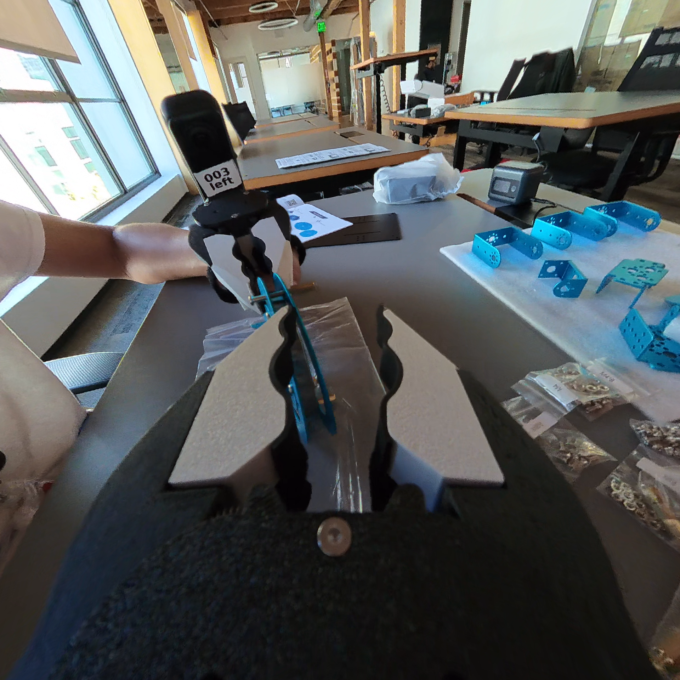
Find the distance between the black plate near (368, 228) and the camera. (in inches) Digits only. 21.1
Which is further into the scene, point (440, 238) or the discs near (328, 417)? point (440, 238)
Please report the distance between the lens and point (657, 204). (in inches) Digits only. 84.9
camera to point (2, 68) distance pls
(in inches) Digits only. 79.7
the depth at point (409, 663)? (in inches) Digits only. 1.5
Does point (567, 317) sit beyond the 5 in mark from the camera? Yes.
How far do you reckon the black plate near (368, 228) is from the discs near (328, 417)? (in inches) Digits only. 17.8
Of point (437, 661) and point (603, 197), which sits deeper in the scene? point (603, 197)
